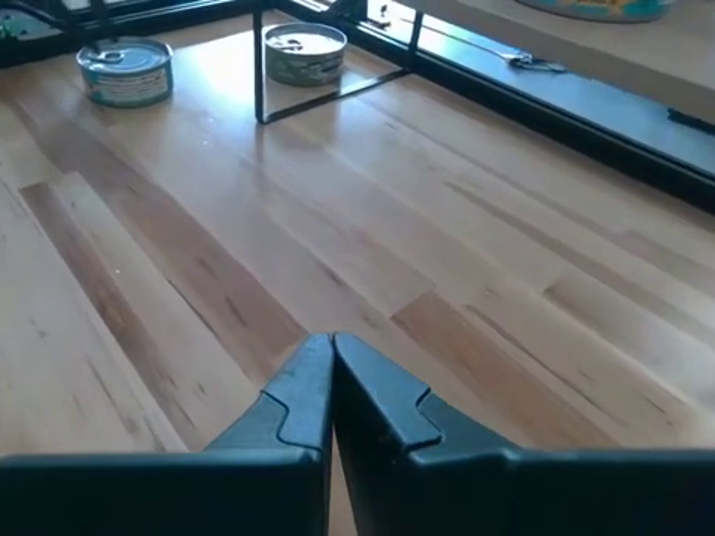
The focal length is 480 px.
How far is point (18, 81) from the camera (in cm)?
47.8
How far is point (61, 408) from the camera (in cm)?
23.4
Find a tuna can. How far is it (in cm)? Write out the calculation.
Location: (127, 69)
Opposite edges: (82, 72), (172, 72)
Apparent size = 172 - 82 = 90 px
Actual size ≈ 7.9 cm
Depth = focal length * actual size / apparent size = 480 * 7.9 / 90 = 42.1 cm
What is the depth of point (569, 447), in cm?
23.1
